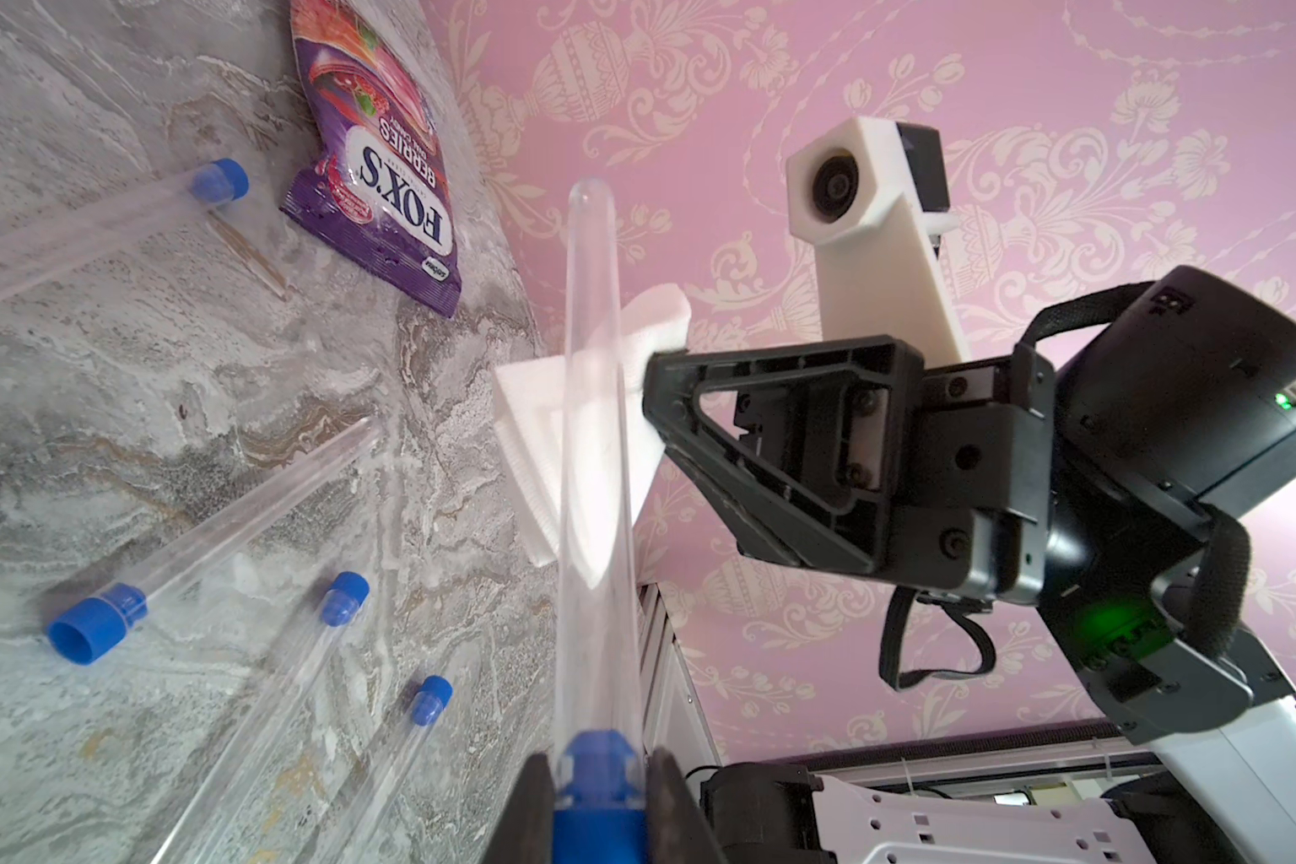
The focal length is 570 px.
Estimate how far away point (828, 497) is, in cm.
16.5
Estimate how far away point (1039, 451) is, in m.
0.153
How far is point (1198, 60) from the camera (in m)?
0.467
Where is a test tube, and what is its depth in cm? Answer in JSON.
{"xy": [93, 627], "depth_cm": 16.1}
